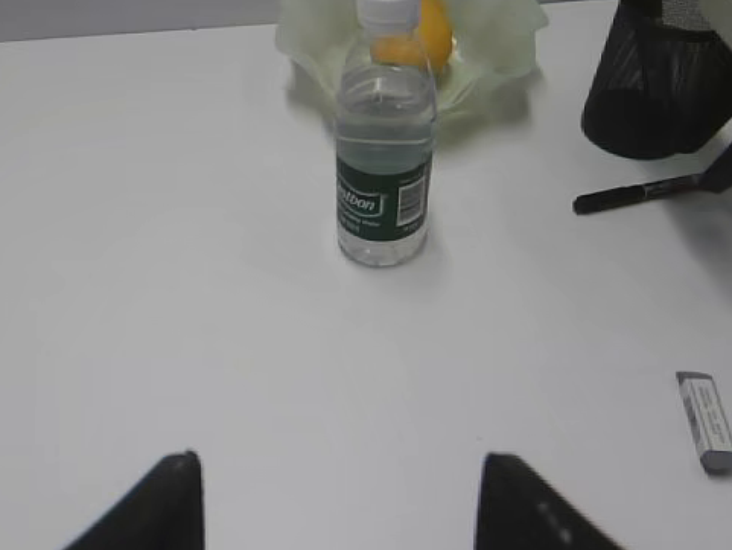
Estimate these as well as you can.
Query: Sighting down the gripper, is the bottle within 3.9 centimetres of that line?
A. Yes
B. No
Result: B
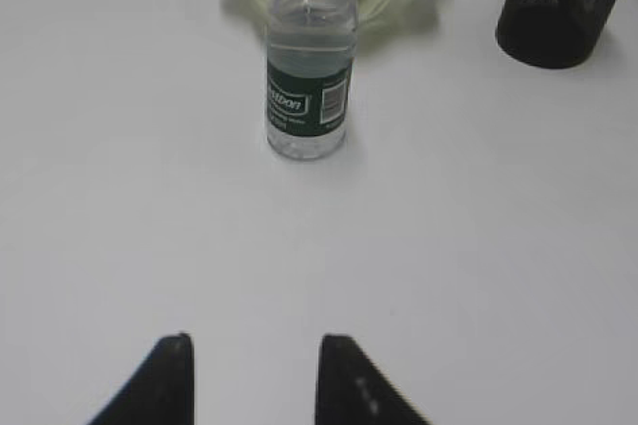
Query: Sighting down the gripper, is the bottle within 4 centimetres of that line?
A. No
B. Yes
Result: A
